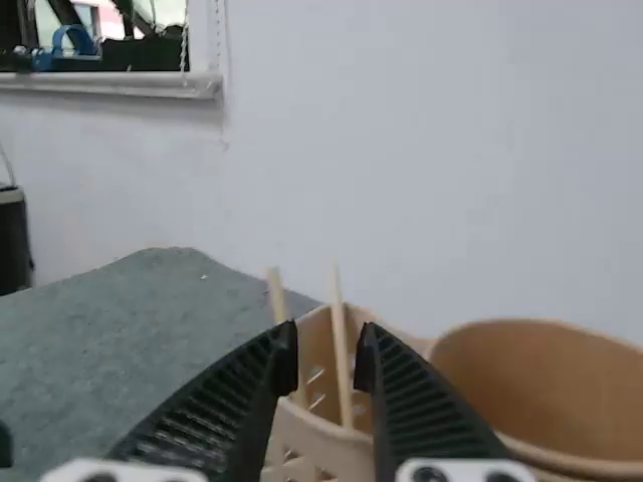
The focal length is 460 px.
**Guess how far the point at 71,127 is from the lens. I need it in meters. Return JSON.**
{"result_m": 0.741}

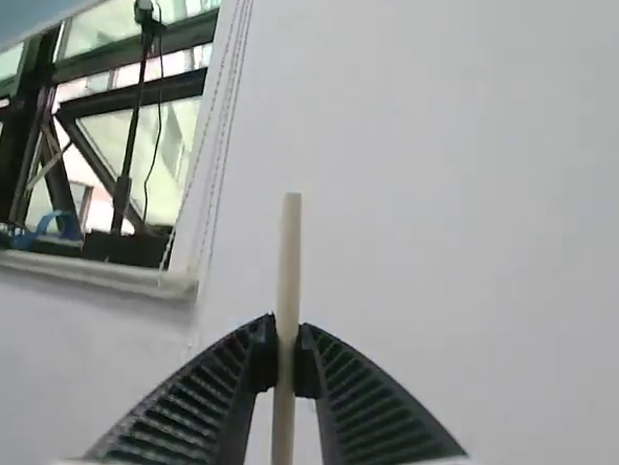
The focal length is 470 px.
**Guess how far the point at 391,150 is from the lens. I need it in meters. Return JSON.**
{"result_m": 0.449}

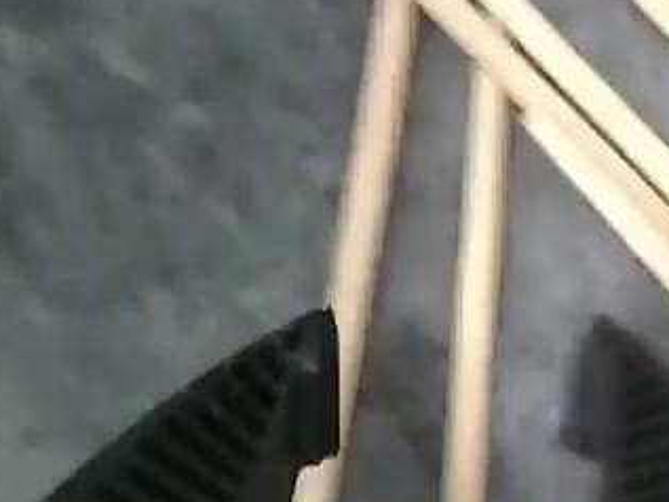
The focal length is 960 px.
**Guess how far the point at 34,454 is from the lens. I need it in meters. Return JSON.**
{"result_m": 0.155}

